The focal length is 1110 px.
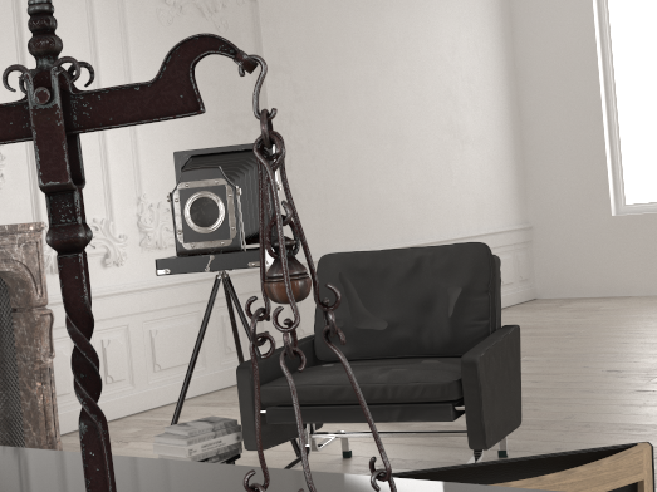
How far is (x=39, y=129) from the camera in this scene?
34.3 inches

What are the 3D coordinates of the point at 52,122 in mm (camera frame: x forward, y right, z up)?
(868, -219, 98)

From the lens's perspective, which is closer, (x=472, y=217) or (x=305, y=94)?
(x=305, y=94)

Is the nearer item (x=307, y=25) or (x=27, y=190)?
(x=27, y=190)

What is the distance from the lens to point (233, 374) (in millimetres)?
7690

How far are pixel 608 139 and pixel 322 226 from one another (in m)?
4.16

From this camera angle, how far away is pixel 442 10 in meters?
10.7

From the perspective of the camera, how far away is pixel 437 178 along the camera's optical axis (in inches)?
409

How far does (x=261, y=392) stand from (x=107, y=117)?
3540mm

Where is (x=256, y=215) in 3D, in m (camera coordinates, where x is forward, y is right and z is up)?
(5.26, -0.34, 0.15)

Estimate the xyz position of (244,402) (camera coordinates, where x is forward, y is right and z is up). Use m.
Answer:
(4.37, -0.33, -0.62)

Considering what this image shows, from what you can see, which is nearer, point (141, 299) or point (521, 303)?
point (141, 299)

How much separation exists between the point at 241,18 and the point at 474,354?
4.58 m

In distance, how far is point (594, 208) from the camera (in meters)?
11.6

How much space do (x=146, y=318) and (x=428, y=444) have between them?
2378 mm

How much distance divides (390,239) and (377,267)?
15.1 ft

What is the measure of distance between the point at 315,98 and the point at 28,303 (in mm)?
3746

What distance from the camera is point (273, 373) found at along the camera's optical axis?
4.56 metres

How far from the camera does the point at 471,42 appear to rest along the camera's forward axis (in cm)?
1114

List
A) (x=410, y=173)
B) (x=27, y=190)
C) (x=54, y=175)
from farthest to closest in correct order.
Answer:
(x=410, y=173) → (x=27, y=190) → (x=54, y=175)

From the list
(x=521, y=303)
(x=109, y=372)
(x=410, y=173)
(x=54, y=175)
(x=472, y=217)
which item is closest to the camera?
(x=54, y=175)

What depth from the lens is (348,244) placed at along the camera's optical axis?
29.7ft

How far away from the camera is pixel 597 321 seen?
9582 mm
